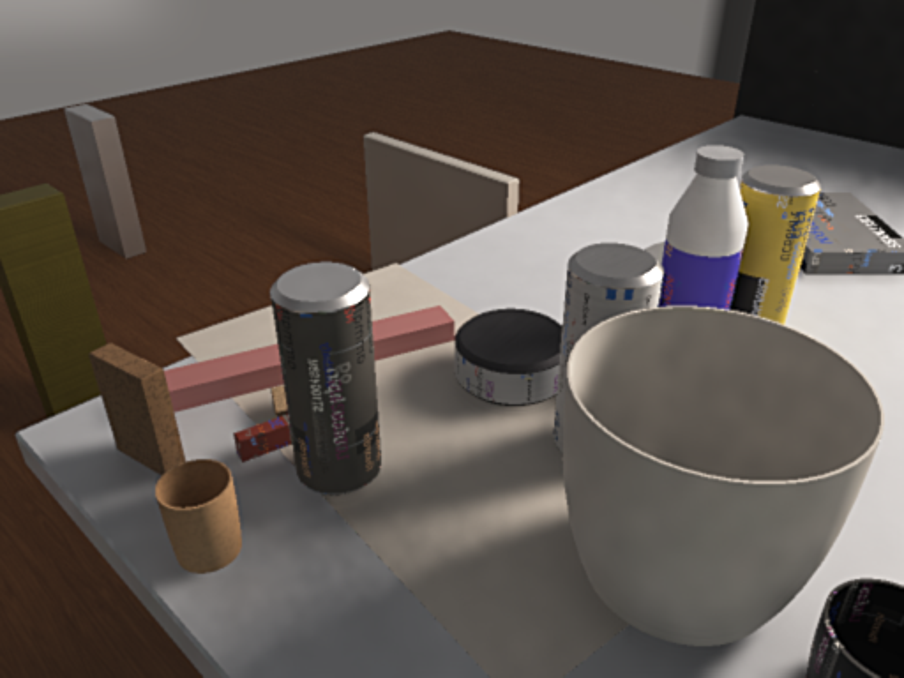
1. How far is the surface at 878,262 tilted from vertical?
1°
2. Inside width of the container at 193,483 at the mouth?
3.6 centimetres
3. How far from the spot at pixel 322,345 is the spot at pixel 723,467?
23.9 centimetres
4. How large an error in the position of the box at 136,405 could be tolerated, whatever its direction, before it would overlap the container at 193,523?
5.0 centimetres
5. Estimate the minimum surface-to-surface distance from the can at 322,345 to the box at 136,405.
7.1 centimetres
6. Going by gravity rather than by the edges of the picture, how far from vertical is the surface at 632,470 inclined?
0°
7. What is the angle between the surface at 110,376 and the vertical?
1°
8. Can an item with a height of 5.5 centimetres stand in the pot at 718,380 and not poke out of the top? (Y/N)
Y
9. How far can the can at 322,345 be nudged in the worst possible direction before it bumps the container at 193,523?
4.6 centimetres
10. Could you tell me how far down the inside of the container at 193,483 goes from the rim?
4.5 centimetres
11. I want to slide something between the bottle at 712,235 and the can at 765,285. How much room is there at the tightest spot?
0.6 centimetres
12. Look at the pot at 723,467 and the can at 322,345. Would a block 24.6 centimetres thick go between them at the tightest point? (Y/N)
N
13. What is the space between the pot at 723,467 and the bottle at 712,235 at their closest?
12.6 centimetres
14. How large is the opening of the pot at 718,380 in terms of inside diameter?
13.5 centimetres
